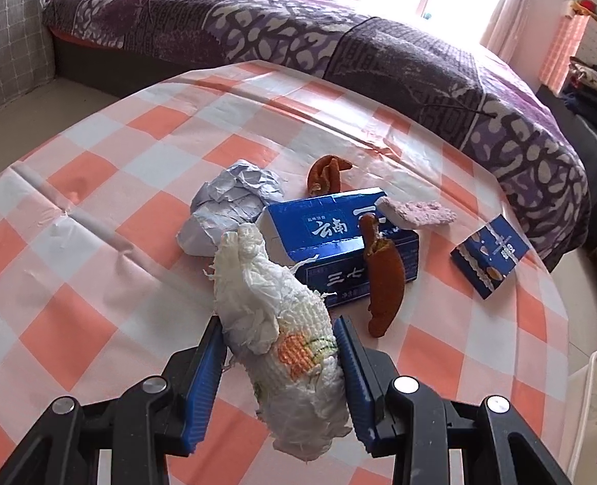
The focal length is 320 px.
Prompt: Give an estimate of the distance between the table at pixel (30, 267) and the tissue wad at pixel (281, 334).
Response: 207 mm.

Prompt: Give an estimate of the distance between pixel (332, 184) and the purple patterned bed at pixel (287, 26).
Response: 397 mm.

Prompt: Give an estimate of the distance between pixel (437, 405) and pixel (235, 196).
Response: 175 mm.

Prompt: Give an estimate of the distance between pixel (300, 366) and pixel (309, 187).
Response: 199 mm.

Prompt: Give an estimate of the distance between pixel (207, 124) and pixel (251, 189).
Response: 157 mm.

Prompt: Compute the depth of pixel (437, 405) in camera coordinates.
Response: 66 mm.

Prompt: Between pixel (251, 189) and pixel (207, 124), what's closest to the camera?
Response: Pixel (251, 189).

Prompt: Please report the distance between the lens and the purple patterned bed at pixel (287, 26).
Response: 478 mm.

